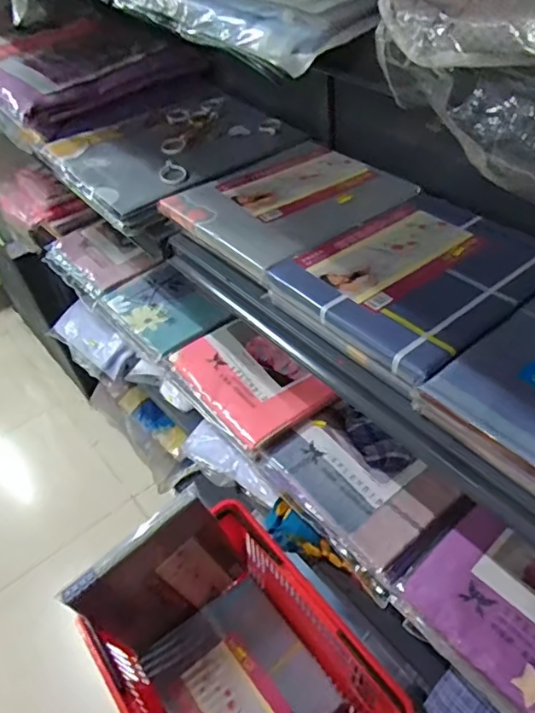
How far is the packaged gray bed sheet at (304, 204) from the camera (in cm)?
75.8
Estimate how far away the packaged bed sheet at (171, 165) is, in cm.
89.5
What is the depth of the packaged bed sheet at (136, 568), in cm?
92.1
